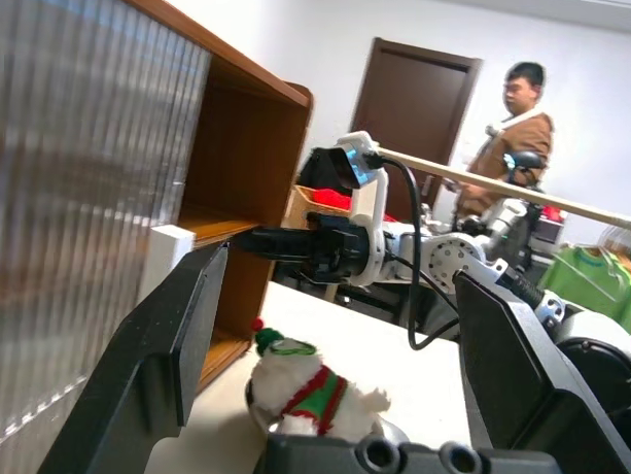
(1) Give the depth of pixel (x=135, y=10) relative to the camera. (in meters) No need to be exact.
Solution: About 0.20 metres
(2) How much larger is the depth of pixel (x=125, y=190) than that of pixel (x=133, y=14), in meters? No need to be exact.
Solution: About 0.03 metres
(3) Tell me how far into the scene pixel (x=434, y=271) sits, measured from the camera. (in meters) No need to be exact.
Solution: About 0.41 metres
(4) Range to pixel (x=549, y=412), in meters? No need to be exact.
Solution: About 0.07 metres
(5) Let me check the distance from pixel (x=135, y=10) to pixel (x=549, y=412). (in meters) No need to be exact.
Solution: About 0.23 metres
(6) What's the camera depth reading for pixel (x=217, y=281), in meters? No need to be exact.
Solution: About 0.10 metres
